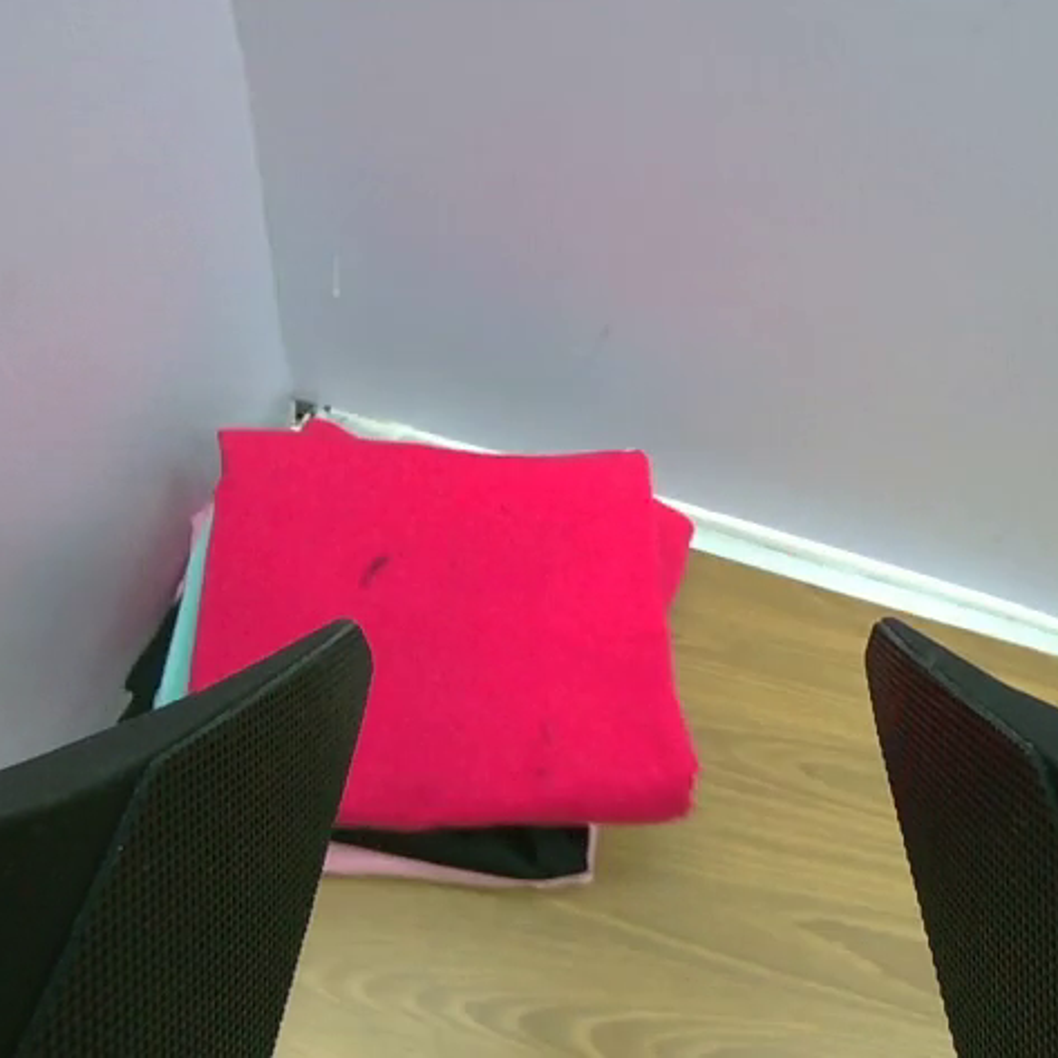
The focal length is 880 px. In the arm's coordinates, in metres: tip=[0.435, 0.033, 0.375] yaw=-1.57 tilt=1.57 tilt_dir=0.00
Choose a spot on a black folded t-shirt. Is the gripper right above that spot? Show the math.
Black folded t-shirt: pixel (464, 844)
Going straight down, the gripper lands at: (458, 1033)
Gap right in the picture ≈ -0.010 m
Gap up in the picture ≈ 0.073 m
Picture right, in the arm's axes = (cos(yaw), sin(yaw)) = (cos(-1.57), sin(-1.57)) = (0.001, -1.000)
Picture up, in the arm's axes = (-sin(yaw), cos(yaw)) = (1.000, 0.001)
Move = gap right * picture right + gap up * picture up = -0.010 * (0.001, -1.000) + 0.073 * (1.000, 0.001) = (0.073, 0.010) m
Goal = tip + move = (0.435, 0.033) + (0.073, 0.010) = (0.508, 0.043) m
Distance to move = sqrt(0.073^2 + 0.010^2) = 0.074 m
Lined up (within 0.02 m)? 0.074 >= 0.02, so no
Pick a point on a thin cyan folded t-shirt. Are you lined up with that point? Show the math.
Thin cyan folded t-shirt: pixel (186, 607)
Going straight down, the gripper lands at: (458, 1033)
Gap right in the picture ≈ -0.158 m
Gap up in the picture ≈ 0.160 m
Picture right, in the arm's axes = (cos(yaw), sin(yaw)) = (cos(-1.57), sin(-1.57)) = (0.001, -1.000)
Picture up, in the arm's axes = (-sin(yaw), cos(yaw)) = (1.000, 0.001)
Move = gap right * picture right + gap up * picture up = -0.158 * (0.001, -1.000) + 0.160 * (1.000, 0.001) = (0.160, 0.158) m
Goal = tip + move = (0.435, 0.033) + (0.160, 0.158) = (0.595, 0.191) m
Distance to move = sqrt(0.160^2 + 0.158^2) = 0.225 m
Lined up (within 0.02 m)? 0.225 >= 0.02, so no
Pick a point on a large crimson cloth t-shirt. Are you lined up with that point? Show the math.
Large crimson cloth t-shirt: pixel (455, 634)
Going straight down, the gripper lands at: (458, 1033)
Gap right in the picture ≈ -0.029 m
Gap up in the picture ≈ 0.151 m
Picture right, in the arm's axes = (cos(yaw), sin(yaw)) = (cos(-1.57), sin(-1.57)) = (0.001, -1.000)
Picture up, in the arm's axes = (-sin(yaw), cos(yaw)) = (1.000, 0.001)
Move = gap right * picture right + gap up * picture up = -0.029 * (0.001, -1.000) + 0.151 * (1.000, 0.001) = (0.151, 0.029) m
Goal = tip + move = (0.435, 0.033) + (0.151, 0.029) = (0.586, 0.062) m
Distance to move = sqrt(0.151^2 + 0.029^2) = 0.154 m
Lined up (within 0.02 m)? 0.154 >= 0.02, so no
